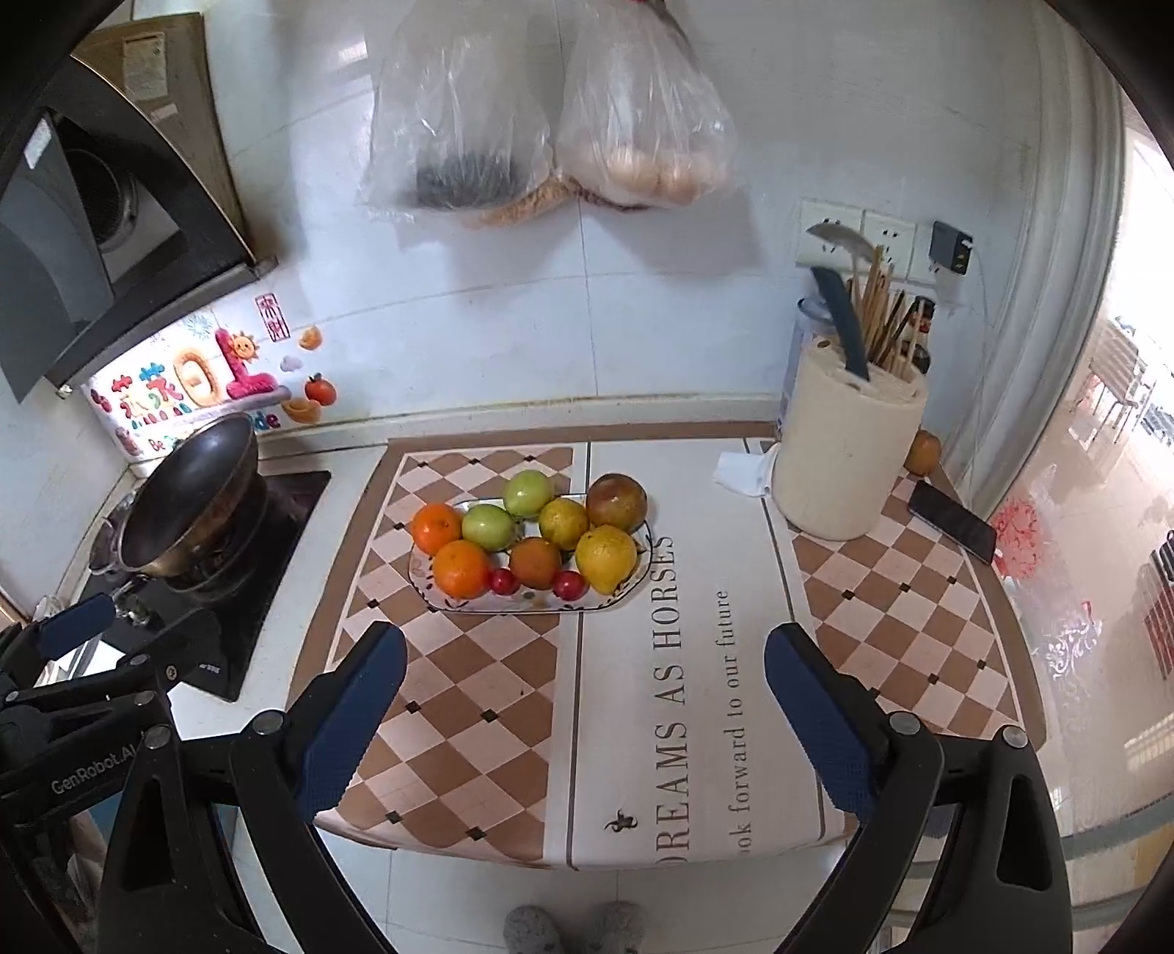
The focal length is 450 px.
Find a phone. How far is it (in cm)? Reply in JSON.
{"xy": [950, 519], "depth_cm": 47.2}
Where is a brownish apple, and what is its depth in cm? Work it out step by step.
Location: (617, 500)
Endpoints: (586, 498), (647, 506)
Span in the image = sqrt((647 - 586)^2 + (506 - 498)^2) = 62 px
Actual span ≈ 6.6 cm
Distance from the camera = focal length * actual span / span in the image = 450 * 6.6 / 62 = 47.9 cm
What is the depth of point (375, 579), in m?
0.514
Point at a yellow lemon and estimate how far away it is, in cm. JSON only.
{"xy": [606, 558], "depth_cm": 43.8}
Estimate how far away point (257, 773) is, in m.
0.053
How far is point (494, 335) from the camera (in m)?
0.572
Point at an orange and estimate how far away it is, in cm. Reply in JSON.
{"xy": [923, 450], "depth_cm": 51.7}
